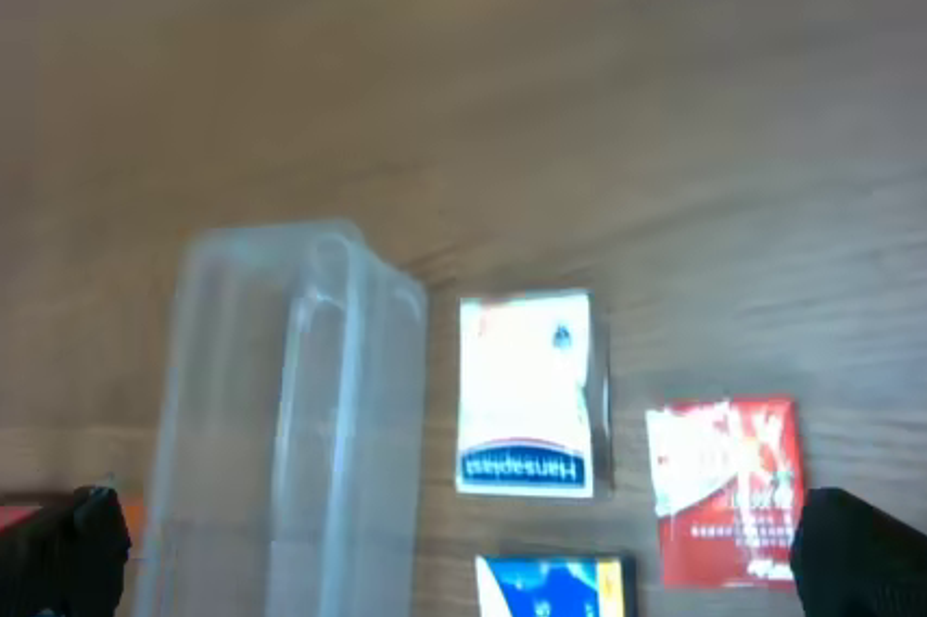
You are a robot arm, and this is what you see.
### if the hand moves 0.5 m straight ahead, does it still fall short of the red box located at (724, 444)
No.

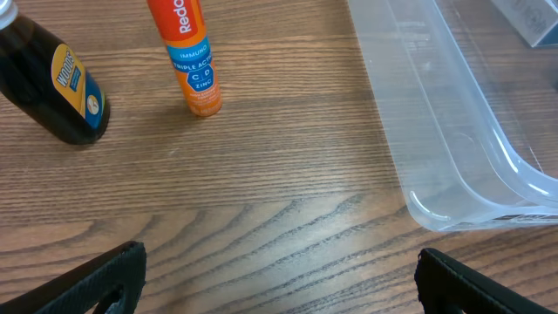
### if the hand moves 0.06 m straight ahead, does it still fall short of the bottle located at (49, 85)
Yes.

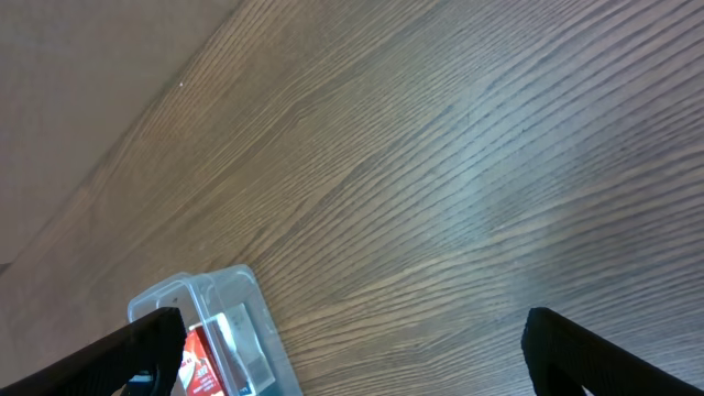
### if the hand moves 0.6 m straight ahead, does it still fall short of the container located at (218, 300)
No.

